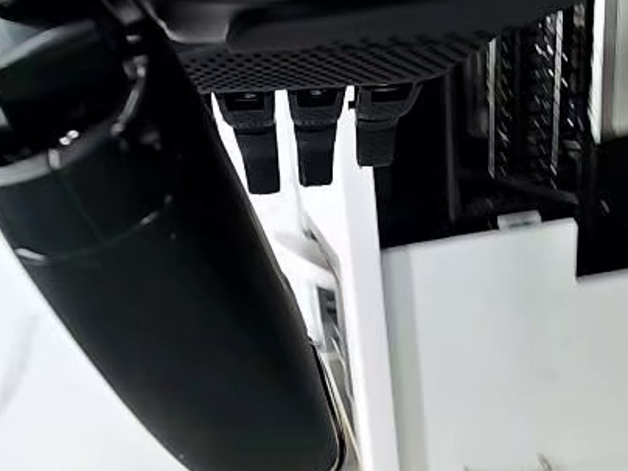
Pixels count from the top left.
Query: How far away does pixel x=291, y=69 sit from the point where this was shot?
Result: 8.7 cm
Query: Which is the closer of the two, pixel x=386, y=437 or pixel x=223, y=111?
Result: Pixel x=223, y=111
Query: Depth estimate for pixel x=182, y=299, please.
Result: 5.9 cm
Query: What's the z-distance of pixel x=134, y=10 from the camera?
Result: 5.1 cm
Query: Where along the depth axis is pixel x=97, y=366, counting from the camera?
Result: 6.5 cm
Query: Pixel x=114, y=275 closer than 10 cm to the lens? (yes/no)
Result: Yes
